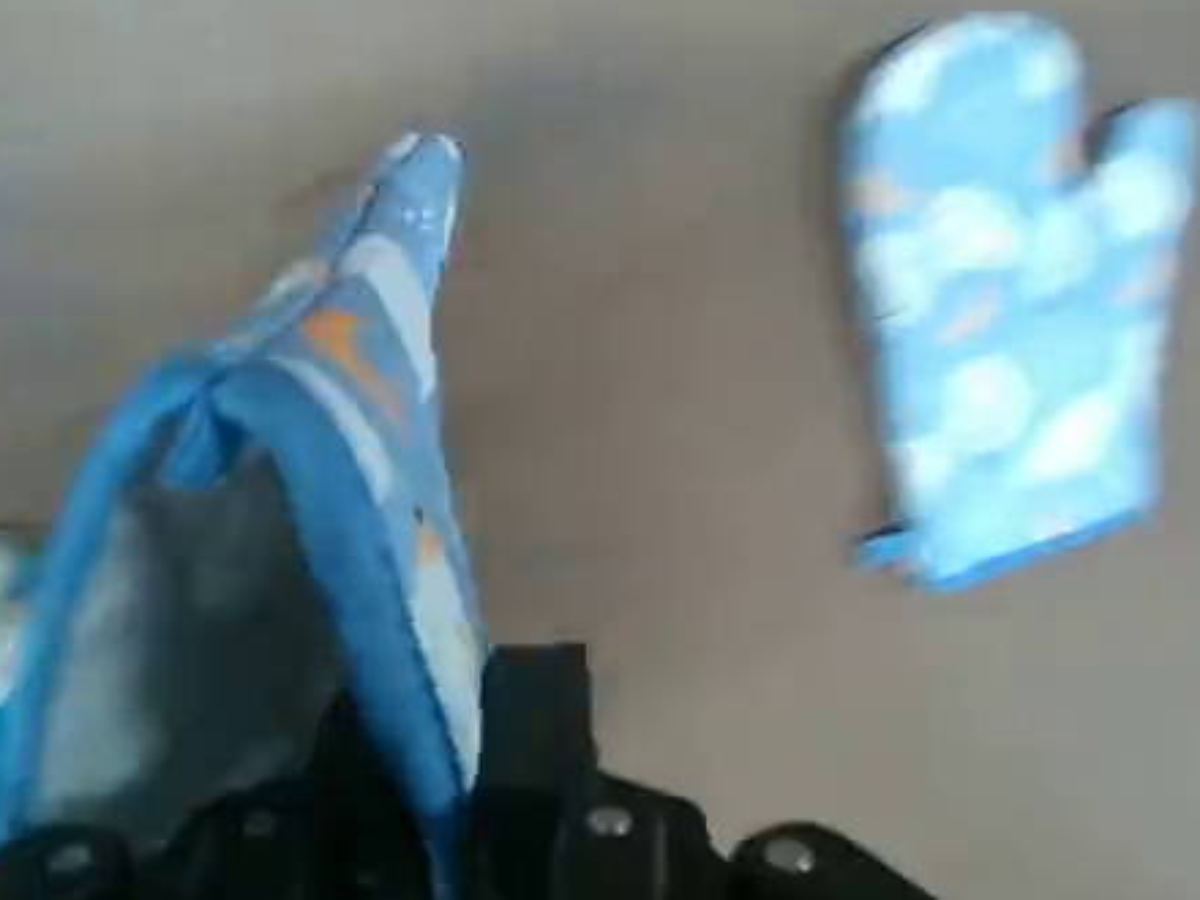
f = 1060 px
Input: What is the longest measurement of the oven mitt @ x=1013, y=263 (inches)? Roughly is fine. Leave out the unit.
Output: 10
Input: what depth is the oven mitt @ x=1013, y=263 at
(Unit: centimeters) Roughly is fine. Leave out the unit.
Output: 47
